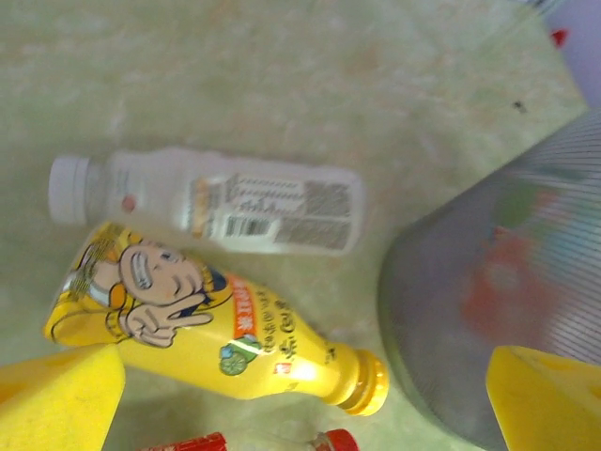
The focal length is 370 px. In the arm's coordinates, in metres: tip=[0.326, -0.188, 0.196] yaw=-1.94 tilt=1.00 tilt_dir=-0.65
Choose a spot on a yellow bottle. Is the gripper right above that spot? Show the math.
Yellow bottle: pixel (186, 321)
Where the gripper would land: (217, 365)
Offset right in the picture ≈ -0.019 m
Offset up in the picture ≈ 0.019 m
Picture right, in the arm's axes = (cos(yaw), sin(yaw)) = (cos(-1.94), sin(-1.94)) = (-0.361, -0.933)
Picture up, in the arm's axes = (-sin(yaw), cos(yaw)) = (0.933, -0.361)
Move = offset right × picture right + offset up × picture up = -0.019 × (-0.361, -0.933) + 0.019 × (0.933, -0.361) = (0.025, 0.011) m
New position = tip + move = (0.326, -0.188) + (0.025, 0.011) = (0.351, -0.177) m
Length of the move = √(0.025² + 0.011²) = 0.027 m
Lined up (within 0.02 m)? 0.027 ≥ 0.02, so no
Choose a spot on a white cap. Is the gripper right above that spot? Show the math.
White cap: pixel (69, 169)
Where the gripper would land: (217, 365)
Offset right in the picture ≈ -0.094 m
Offset up in the picture ≈ 0.102 m
Picture right, in the arm's axes = (cos(yaw), sin(yaw)) = (cos(-1.94), sin(-1.94)) = (-0.361, -0.933)
Picture up, in the arm's axes = (-sin(yaw), cos(yaw)) = (0.933, -0.361)
Move = offset right × picture right + offset up × picture up = -0.094 × (-0.361, -0.933) + 0.102 × (0.933, -0.361) = (0.129, 0.051) m
New position = tip + move = (0.326, -0.188) + (0.129, 0.051) = (0.455, -0.137) m
Length of the move = √(0.129² + 0.051²) = 0.139 m
Lined up (within 0.02 m)? 0.139 ≥ 0.02, so no
